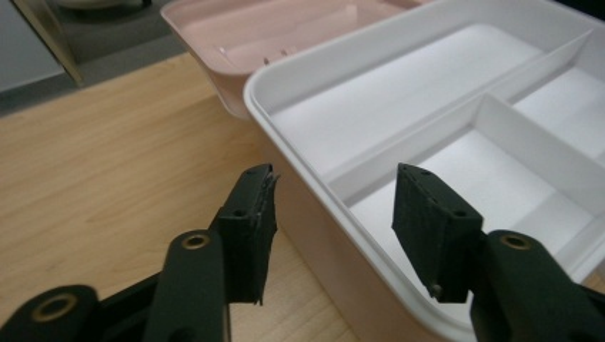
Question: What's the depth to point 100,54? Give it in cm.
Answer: 138.6 centimeters

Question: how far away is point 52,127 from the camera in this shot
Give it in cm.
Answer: 32.1 centimeters

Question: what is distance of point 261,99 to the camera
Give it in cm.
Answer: 17.1 centimeters

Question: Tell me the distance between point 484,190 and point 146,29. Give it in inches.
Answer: 68.7 inches

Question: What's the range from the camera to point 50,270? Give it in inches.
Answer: 9.2 inches

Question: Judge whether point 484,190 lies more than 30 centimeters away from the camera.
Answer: No

